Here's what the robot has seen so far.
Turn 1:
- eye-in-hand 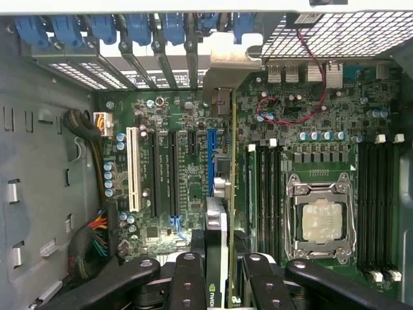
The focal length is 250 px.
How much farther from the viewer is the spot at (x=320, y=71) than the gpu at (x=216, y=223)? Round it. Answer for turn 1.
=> 11 cm
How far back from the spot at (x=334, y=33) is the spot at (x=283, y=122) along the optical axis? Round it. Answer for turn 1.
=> 9 cm
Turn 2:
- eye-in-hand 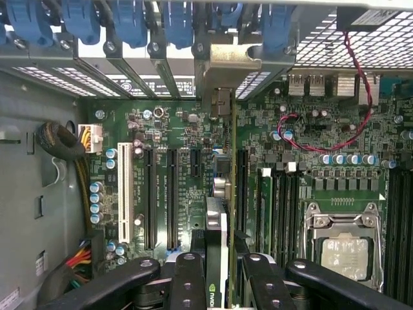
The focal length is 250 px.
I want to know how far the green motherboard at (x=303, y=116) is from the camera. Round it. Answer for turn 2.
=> 23 cm
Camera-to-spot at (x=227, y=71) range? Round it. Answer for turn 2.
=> 12 cm
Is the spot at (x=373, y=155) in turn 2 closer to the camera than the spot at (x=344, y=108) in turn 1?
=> yes
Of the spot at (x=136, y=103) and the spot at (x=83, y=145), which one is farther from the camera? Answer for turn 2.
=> the spot at (x=136, y=103)
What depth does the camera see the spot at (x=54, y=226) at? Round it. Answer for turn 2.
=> 19 cm
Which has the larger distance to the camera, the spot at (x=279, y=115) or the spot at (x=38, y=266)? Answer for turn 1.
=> the spot at (x=279, y=115)
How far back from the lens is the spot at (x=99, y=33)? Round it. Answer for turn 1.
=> 14 cm
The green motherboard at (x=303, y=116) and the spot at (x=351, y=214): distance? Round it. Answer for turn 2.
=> 10 cm
